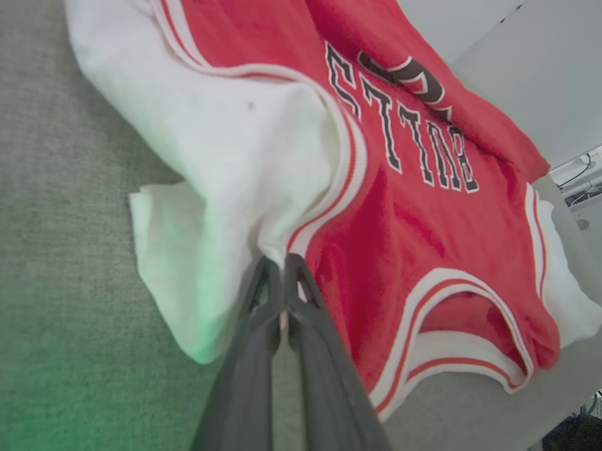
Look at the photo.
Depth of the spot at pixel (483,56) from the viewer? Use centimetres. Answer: 73.4cm.
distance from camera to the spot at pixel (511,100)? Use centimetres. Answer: 90.5cm.
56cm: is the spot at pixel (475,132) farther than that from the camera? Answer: No.
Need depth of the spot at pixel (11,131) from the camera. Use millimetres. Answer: 97mm.
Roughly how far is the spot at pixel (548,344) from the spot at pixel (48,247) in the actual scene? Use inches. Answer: 12.0in.
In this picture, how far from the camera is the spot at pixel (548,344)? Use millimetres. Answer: 230mm.
